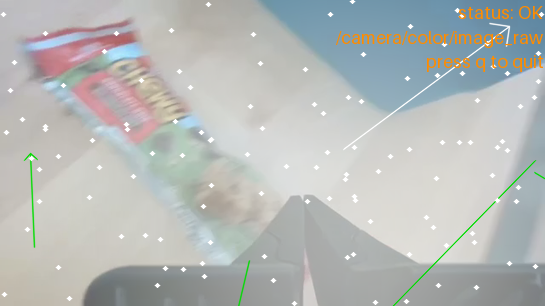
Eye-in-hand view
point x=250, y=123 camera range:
140 millimeters
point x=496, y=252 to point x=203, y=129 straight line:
178 millimeters
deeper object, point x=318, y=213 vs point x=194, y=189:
point x=194, y=189
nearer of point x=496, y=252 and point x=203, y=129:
point x=203, y=129
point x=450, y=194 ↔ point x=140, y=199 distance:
166 millimeters
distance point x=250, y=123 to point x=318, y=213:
68 millimeters
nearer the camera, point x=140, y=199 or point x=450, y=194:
point x=140, y=199
